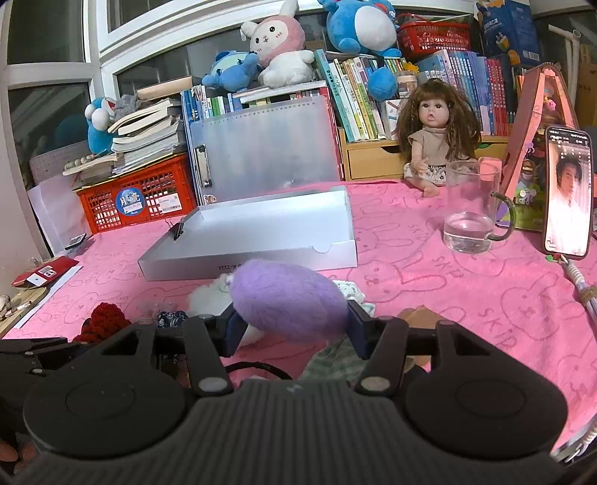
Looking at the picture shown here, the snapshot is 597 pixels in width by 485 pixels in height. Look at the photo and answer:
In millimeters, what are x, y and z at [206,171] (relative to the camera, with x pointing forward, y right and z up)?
(613, -204, 152)

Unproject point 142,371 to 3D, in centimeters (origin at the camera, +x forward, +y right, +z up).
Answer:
(5.5, -3.7, -3.3)

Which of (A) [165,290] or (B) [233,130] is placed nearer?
(A) [165,290]

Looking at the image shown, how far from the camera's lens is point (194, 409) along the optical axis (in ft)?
0.151

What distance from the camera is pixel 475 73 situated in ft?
1.736

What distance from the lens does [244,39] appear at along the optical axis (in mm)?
699

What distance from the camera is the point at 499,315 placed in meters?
0.199

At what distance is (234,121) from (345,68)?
307mm

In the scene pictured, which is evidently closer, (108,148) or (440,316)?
(440,316)

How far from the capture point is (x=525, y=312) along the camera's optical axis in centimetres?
19.0

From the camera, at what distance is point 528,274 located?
0.756 ft

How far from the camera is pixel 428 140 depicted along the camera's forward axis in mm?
510

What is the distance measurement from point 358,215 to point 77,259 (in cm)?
63.2

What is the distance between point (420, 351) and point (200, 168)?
2.034 ft

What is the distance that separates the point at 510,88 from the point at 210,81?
806 millimetres

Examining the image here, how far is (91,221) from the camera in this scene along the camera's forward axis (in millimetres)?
679

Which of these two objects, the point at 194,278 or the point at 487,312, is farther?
the point at 194,278

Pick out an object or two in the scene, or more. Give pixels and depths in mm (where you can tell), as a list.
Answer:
- red crate (137,201): 655 mm
- glass mug (470,208)
- seated doll (433,146): 510 mm
- pale green cloth (335,358)
- translucent folder (261,149): 612 mm
- purple plush toy (283,294): 113 mm
